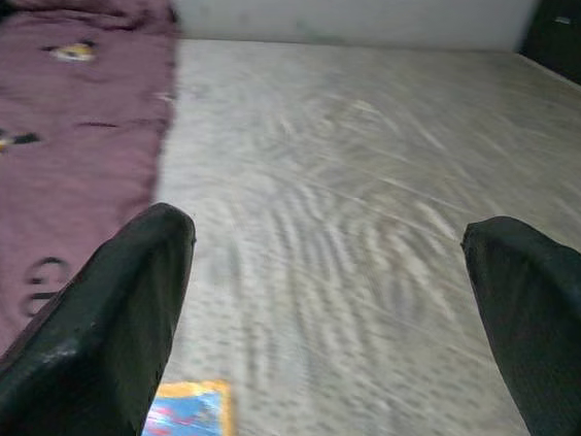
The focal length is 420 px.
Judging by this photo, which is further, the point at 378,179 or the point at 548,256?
the point at 378,179

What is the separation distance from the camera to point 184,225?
3.71 inches

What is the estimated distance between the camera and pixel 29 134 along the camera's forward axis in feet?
2.406

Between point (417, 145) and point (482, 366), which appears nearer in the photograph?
point (482, 366)

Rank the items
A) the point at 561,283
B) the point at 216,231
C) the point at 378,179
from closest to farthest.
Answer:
the point at 561,283
the point at 216,231
the point at 378,179

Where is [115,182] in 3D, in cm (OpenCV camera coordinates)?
(-26.3, -5.3, 63.7)

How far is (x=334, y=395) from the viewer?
443 millimetres

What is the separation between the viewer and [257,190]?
712 millimetres

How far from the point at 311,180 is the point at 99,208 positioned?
1.138 feet

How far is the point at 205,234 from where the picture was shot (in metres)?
0.618

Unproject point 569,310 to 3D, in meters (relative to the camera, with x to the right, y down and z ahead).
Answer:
(0.044, 0.015, 0.066)

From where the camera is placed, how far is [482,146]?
0.921 metres

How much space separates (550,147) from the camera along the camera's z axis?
3.138 feet

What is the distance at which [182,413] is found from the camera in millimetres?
388

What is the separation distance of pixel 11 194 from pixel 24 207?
0.141ft

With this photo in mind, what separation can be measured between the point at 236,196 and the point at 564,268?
640 mm

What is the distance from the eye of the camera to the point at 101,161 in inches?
26.93

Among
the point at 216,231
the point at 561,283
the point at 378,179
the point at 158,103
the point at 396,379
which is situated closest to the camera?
the point at 561,283

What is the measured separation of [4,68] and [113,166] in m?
0.476

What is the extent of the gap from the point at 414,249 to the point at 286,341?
0.255 metres

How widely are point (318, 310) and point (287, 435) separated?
156 mm

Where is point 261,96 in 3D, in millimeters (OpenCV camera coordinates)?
(-71, -292, 1009)

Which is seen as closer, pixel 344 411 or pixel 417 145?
pixel 344 411
